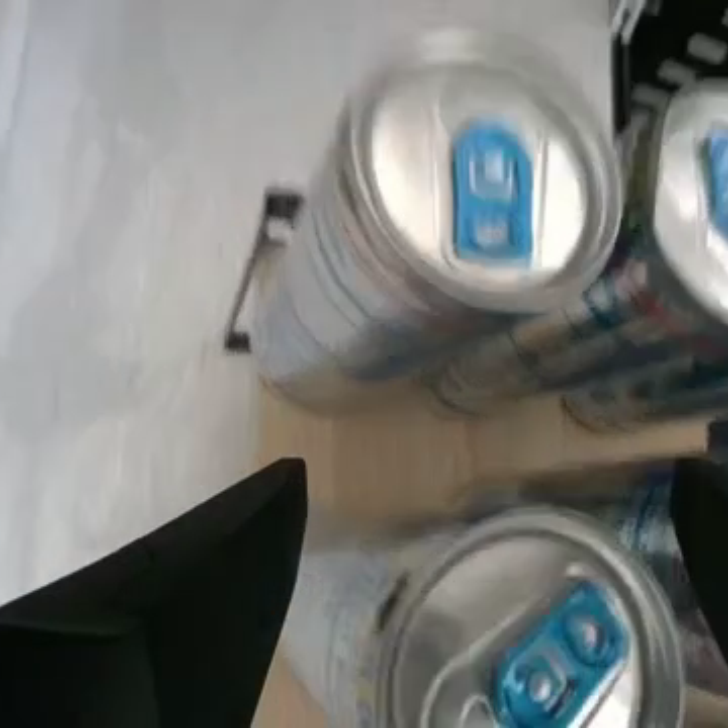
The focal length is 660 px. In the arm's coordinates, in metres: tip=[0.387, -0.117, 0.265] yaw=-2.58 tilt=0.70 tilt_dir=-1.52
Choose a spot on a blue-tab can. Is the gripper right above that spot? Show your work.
Blue-tab can: at (526, 621)
Where the gripper would land: (259, 520)
Error right in the picture: about 0.003 m
Error up in the picture: about -0.021 m
Picture right, in the arm's axes = (cos(yaw), sin(yaw)) = (cos(-2.58), sin(-2.58)) = (-0.846, -0.533)
Picture up, in the arm's axes = (-sin(yaw), cos(yaw)) = (0.533, -0.846)
Move = error right * picture right + error up * picture up = 0.003 * (-0.846, -0.533) + (-0.021) * (0.533, -0.846) = (-0.014, 0.016) m
Target = tip + move = (0.387, -0.117) + (-0.014, 0.016) = (0.373, -0.101) m
Distance to move = sqrt((-0.014)^2 + 0.016^2) = 0.021 m
Lined up (within 0.02 m)? 0.021 >= 0.02, so no
